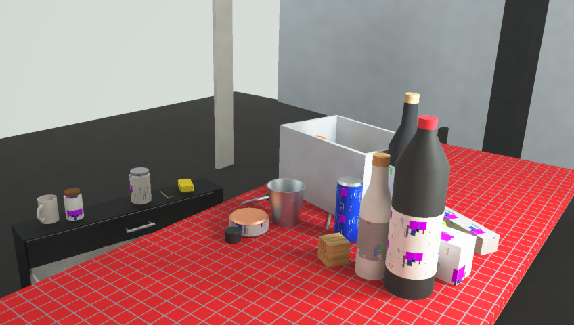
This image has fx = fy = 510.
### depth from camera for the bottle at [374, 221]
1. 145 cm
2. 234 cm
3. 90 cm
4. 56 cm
3.

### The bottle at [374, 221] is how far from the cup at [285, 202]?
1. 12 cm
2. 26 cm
2.

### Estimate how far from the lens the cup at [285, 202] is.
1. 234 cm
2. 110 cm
2.

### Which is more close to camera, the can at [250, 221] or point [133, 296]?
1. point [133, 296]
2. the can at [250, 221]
1.

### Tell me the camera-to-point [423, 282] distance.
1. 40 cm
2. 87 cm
2.

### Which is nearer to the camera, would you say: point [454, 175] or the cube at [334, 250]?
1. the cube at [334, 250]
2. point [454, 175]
1.

